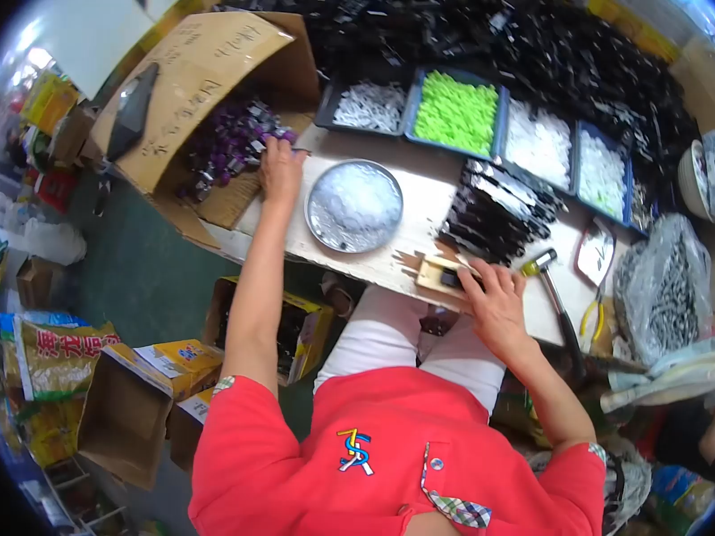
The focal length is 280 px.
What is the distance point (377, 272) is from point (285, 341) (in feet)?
1.482

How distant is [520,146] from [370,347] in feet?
1.415

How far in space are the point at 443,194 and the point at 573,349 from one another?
342 millimetres

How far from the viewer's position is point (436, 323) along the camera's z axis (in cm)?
60.2

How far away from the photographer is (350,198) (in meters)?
0.398

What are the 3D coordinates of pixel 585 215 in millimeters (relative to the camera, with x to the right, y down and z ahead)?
(405, -90, 360)

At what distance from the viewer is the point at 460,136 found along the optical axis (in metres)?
0.365

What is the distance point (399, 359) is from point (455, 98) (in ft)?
1.517

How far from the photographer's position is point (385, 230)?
0.401 metres

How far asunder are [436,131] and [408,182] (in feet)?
0.303

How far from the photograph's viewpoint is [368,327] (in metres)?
0.480

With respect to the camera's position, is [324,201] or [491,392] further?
[491,392]

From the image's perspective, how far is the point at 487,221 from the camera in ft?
1.119

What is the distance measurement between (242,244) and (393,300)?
28.0cm

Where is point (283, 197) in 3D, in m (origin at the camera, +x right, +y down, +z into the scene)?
(-0.108, -0.101, 0.381)

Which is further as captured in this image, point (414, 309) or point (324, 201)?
point (414, 309)

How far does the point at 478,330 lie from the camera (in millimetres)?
315

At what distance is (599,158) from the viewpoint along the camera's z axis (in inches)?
12.72

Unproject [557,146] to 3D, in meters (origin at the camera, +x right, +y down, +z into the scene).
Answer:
(0.337, -0.206, 0.342)

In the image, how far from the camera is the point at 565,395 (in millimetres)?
259
